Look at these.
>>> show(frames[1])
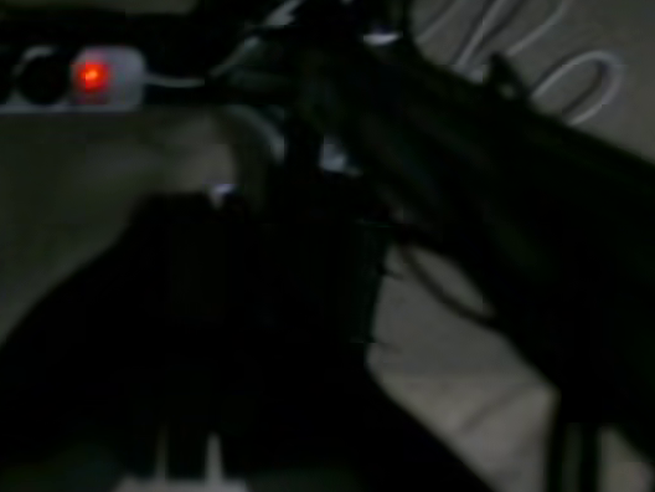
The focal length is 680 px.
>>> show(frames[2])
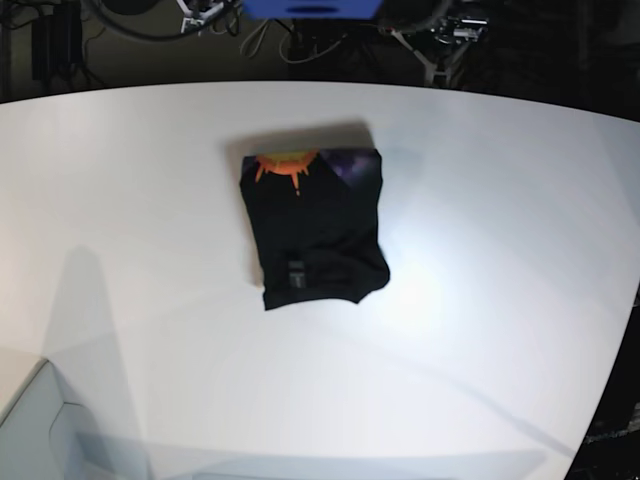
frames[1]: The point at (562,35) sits 0.746 meters from the camera.
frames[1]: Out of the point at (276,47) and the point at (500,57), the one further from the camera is the point at (500,57).
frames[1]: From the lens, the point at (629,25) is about 0.760 meters away.
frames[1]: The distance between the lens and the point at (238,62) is 0.591 meters.
